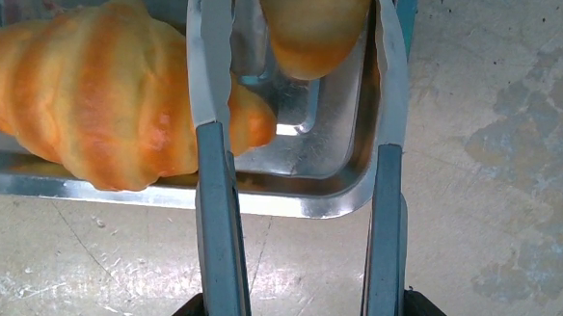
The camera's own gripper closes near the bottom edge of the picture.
Query: Hand frame: the pastry located at (311, 12)'s up/down offset from the tool axis?
Result: 6.4 cm up
Query: Along the approach vector, what's the offset from the TCP to the pastry located at (311, 12)?
Result: 9.6 cm
Query: distance left right from fingers to the pastry located at (311, 12)?
Result: 0.1 cm to the right
